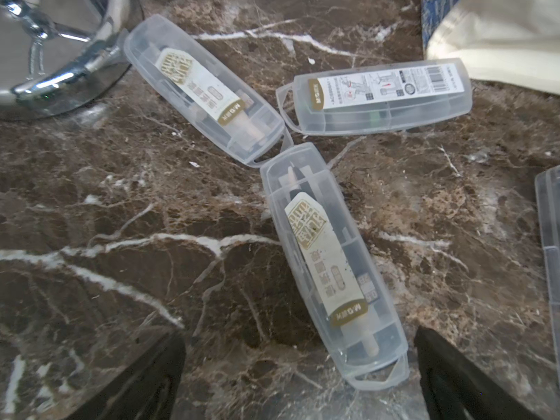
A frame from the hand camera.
Estimate the camera's range to the chrome stand at (20, 55).
(A) 18 centimeters
(B) 29 centimeters
Answer: (A)
If I'm looking through this camera, how far away is the spot at pixel (440, 64)?
(A) 34 centimeters
(B) 72 centimeters
(C) 16 centimeters
Answer: (C)
Looking at this photo, what's the depth of the tabletop at (111, 217)?
(A) 10 centimeters
(B) 25 centimeters
(C) 16 centimeters
Answer: (C)
Could you estimate how much farther the spot at pixel (23, 121) is from the camera than the spot at pixel (372, 381)?
(A) 5 centimeters
(B) 3 centimeters
Answer: (A)
Depth reading at the spot at pixel (525, 72)?
(A) 17 centimeters
(B) 26 centimeters
Answer: (A)
How far into the scene is the spot at pixel (344, 263), counting from the camera?
(A) 13 centimeters
(B) 8 centimeters
(C) 21 centimeters
Answer: (A)
Compare the depth of the spot at pixel (423, 341) and the spot at pixel (265, 292); which is closer to the camera?
(A) the spot at pixel (265, 292)
(B) the spot at pixel (423, 341)
Answer: (B)
Determine the distance from the spot at pixel (440, 64) to the tabletop at (111, 217).
(A) 5 centimeters
(B) 25 centimeters
(C) 15 centimeters
(D) 9 centimeters
Answer: (B)
